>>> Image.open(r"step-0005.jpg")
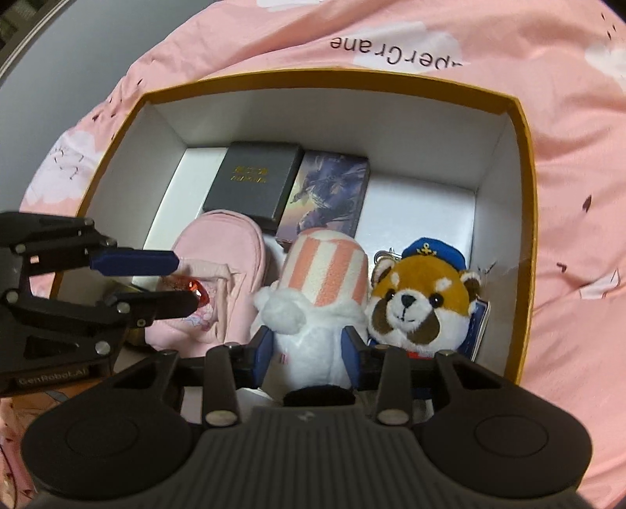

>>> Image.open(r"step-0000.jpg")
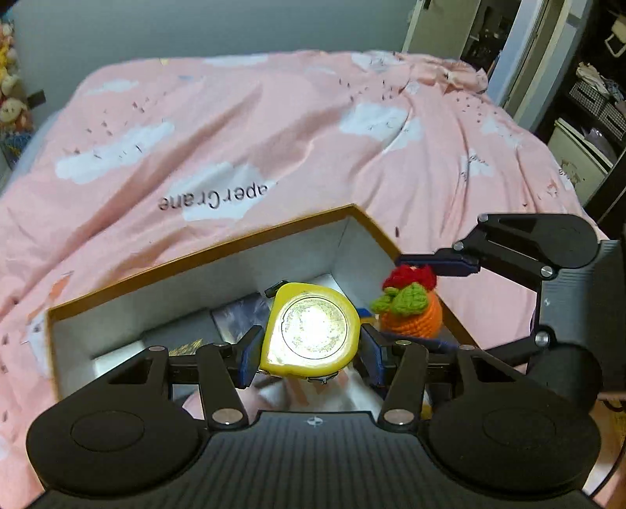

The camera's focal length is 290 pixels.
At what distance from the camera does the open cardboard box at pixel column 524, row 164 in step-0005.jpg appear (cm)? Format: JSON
{"result_cm": 11.1}
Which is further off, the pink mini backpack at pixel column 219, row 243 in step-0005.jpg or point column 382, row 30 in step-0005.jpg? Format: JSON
{"result": "point column 382, row 30 in step-0005.jpg"}
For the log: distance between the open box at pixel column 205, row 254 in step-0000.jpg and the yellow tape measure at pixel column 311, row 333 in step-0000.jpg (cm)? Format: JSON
{"result_cm": 12.5}
